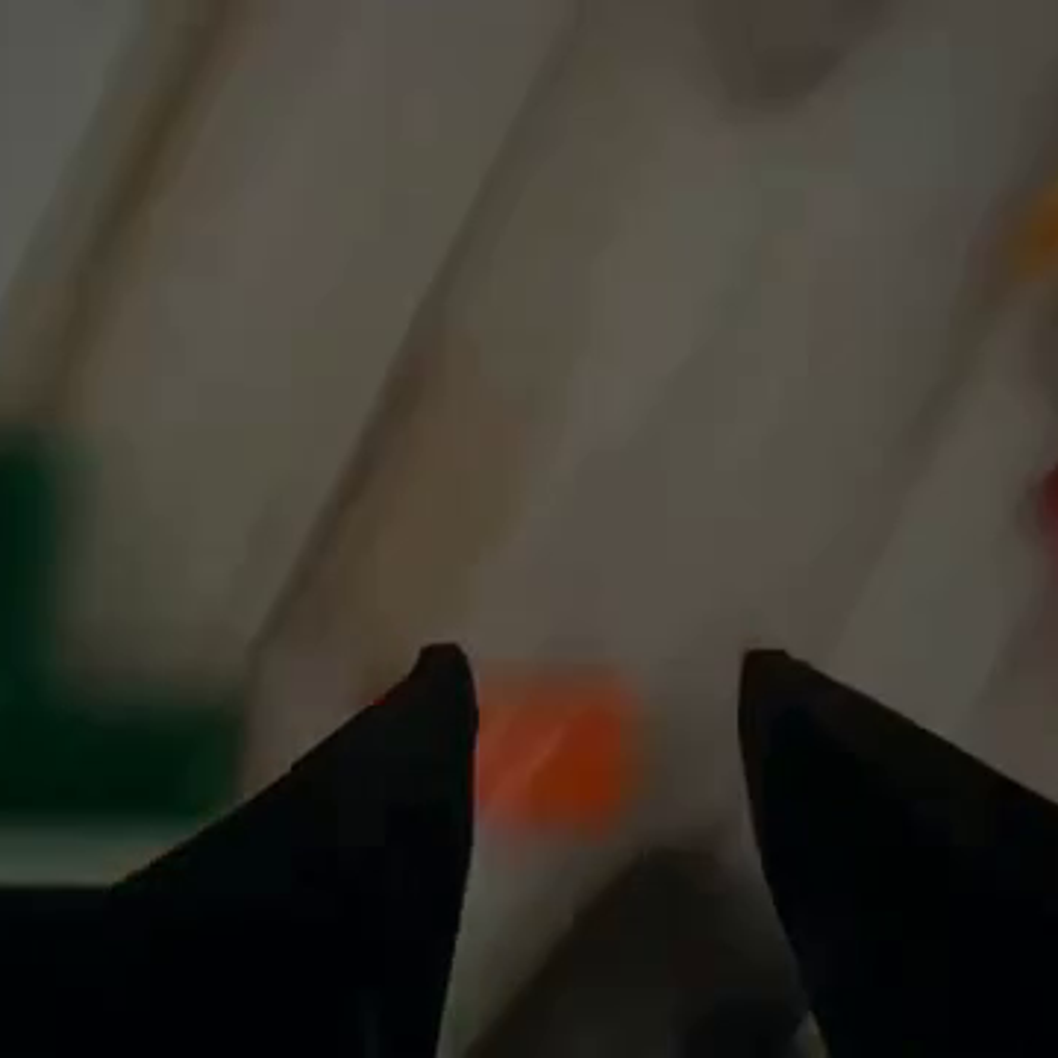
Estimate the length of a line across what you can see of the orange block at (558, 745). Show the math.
Real size ≈ 4.2 cm
Opposite edges: (558, 671), (558, 833)
Size in pixels = 833 - 671 = 162 px
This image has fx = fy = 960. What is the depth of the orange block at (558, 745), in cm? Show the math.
Distance from the camera = focal length · real size / size in pixels = 960 · 4.2 / 162 = 24.9 cm
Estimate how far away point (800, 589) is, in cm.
25.7
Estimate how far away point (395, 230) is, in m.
0.239
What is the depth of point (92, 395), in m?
0.237
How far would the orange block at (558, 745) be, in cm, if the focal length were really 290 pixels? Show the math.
Distance from the camera = focal length · real size / size in pixels = 290 · 4.2 / 162 = 7.5 cm
